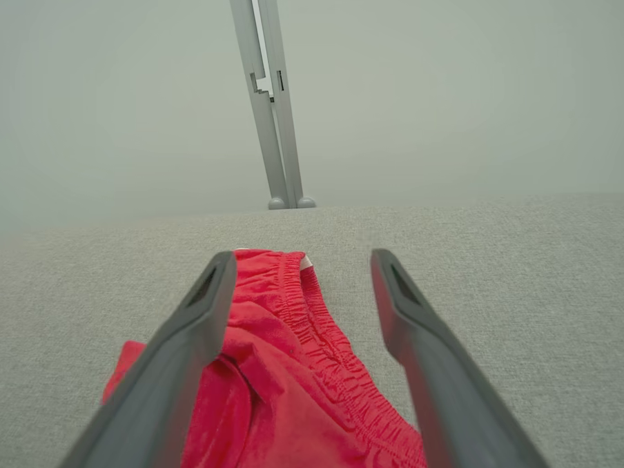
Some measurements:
> In three-dimensional space, how far apart are the surface at (257,241) and the surface at (5,190)? I need it in cm.
88.4 cm.
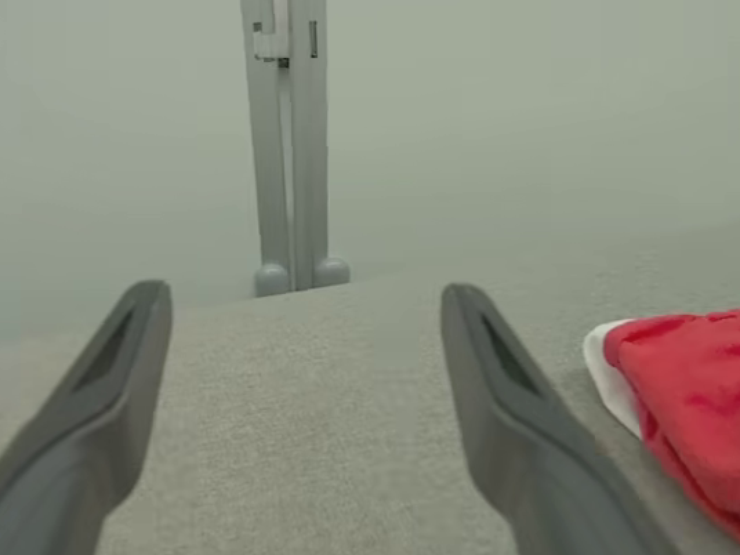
> In three-dimensional space, how far apart are the surface at (659,274) and the surface at (278,412)? I need it in cm.
28.6 cm.
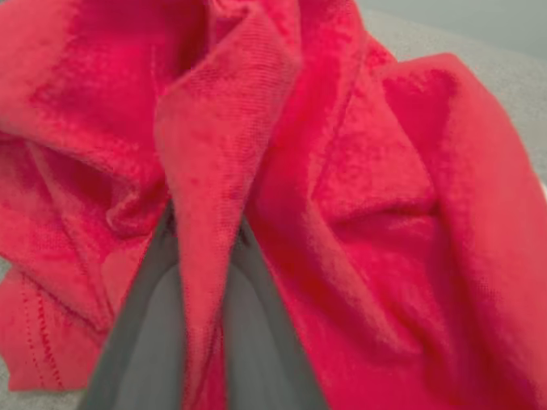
> In three-dimensional space, how far apart are the surface at (2,330) and the surface at (63,378)? I need it in cm.
2.8 cm.
